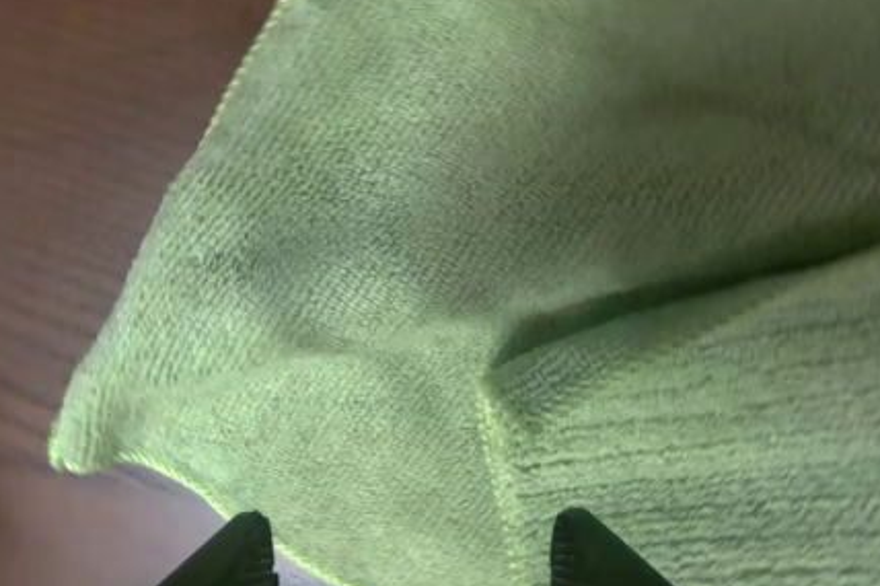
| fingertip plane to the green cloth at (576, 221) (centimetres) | 7.1 |
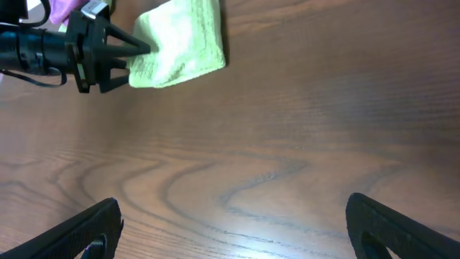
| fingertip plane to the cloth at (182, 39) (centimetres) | 27.7 |
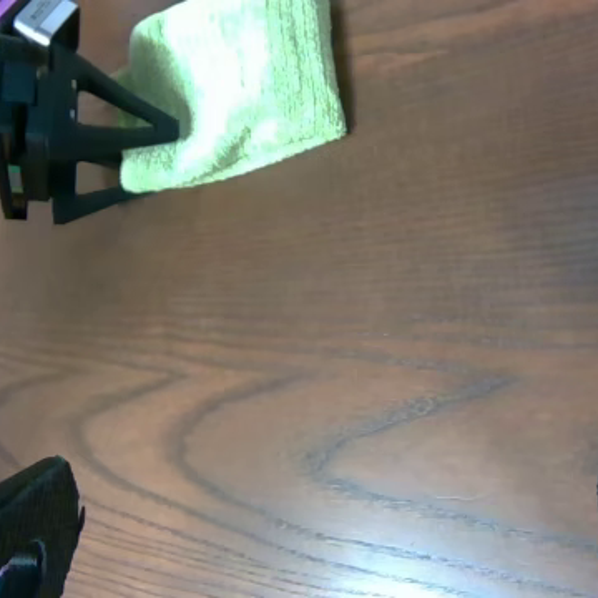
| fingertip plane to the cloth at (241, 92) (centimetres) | 27.2 |
